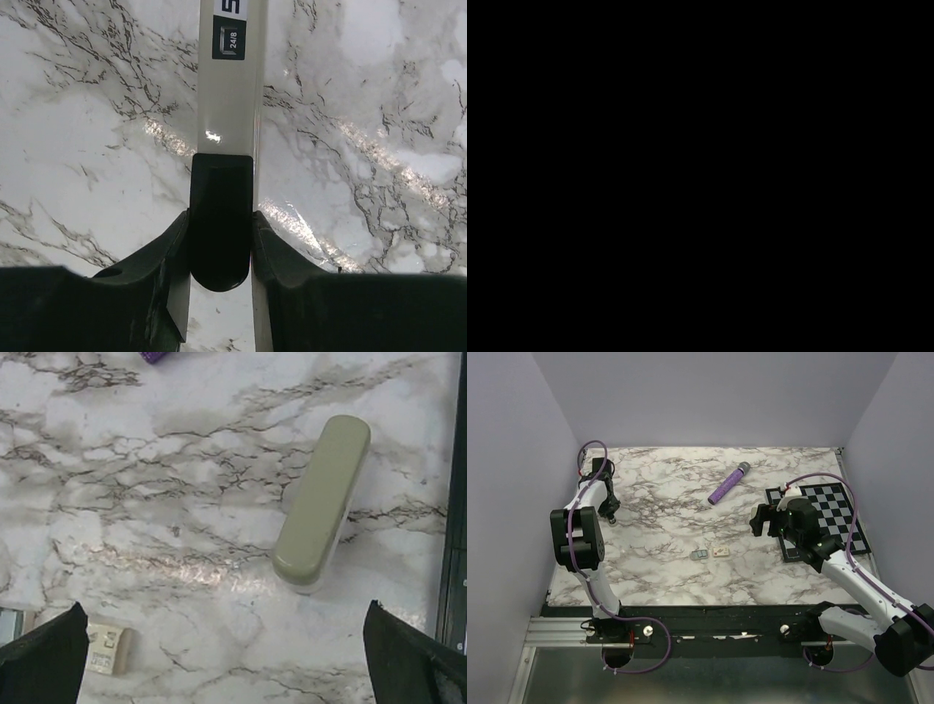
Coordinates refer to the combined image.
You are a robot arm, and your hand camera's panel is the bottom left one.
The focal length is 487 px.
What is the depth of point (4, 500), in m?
0.365
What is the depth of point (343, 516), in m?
0.283
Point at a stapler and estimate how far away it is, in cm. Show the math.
Pixel: (321, 503)
Edges: (291, 583), (352, 415)
Size in pixels = √((352 − 291)² + (583 − 415)²) = 179 px
Real size ≈ 10.5 cm
Depth = focal length × real size ÷ size in pixels = 487 × 10.5 ÷ 179 = 28.6 cm
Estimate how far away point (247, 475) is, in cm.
33.0
